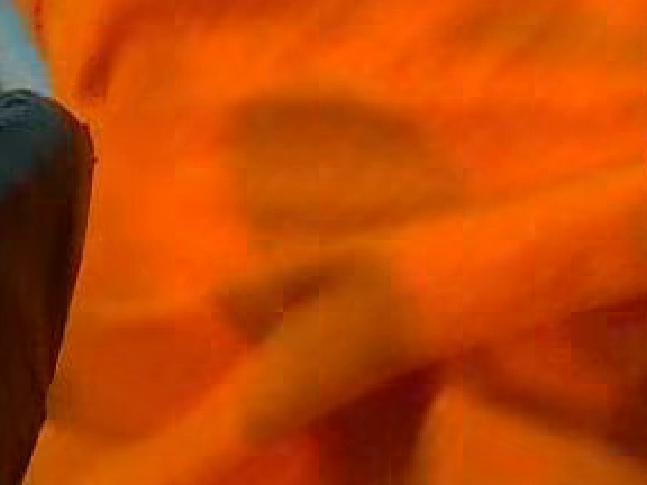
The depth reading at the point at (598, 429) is 122 mm.
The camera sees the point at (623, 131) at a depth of 147 mm.
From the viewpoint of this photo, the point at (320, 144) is 143 mm away.
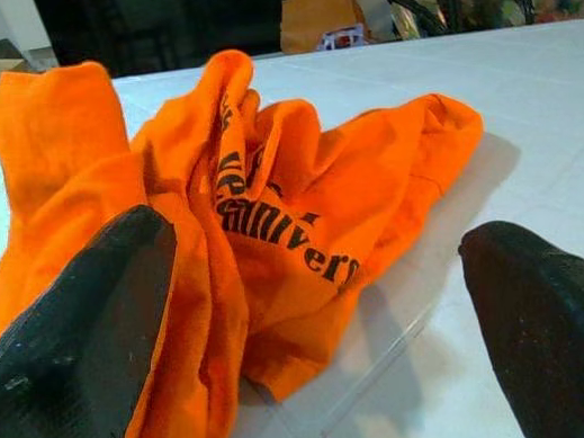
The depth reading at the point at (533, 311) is 78 mm.
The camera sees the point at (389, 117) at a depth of 275 mm.
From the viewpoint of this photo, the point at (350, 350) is 211 mm away.
